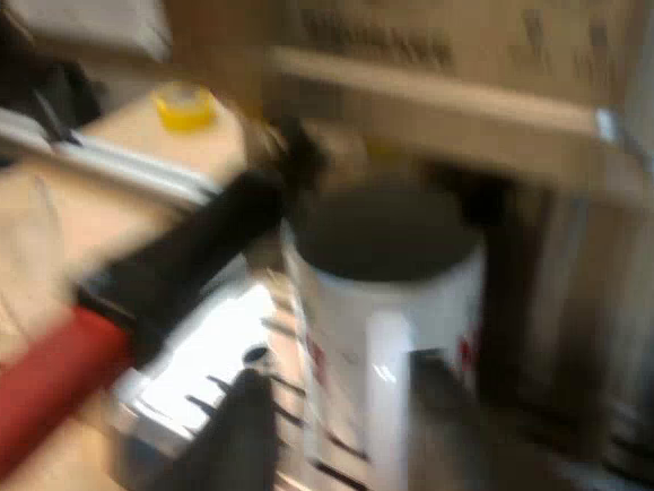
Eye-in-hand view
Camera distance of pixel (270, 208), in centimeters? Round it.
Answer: 24 cm
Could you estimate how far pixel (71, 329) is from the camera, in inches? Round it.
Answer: 7 in
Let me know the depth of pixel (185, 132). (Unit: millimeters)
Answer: 698 mm
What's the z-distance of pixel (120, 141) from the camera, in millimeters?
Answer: 685 mm
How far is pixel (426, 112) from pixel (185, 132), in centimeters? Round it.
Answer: 56 cm
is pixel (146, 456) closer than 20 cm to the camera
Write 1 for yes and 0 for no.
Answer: 0
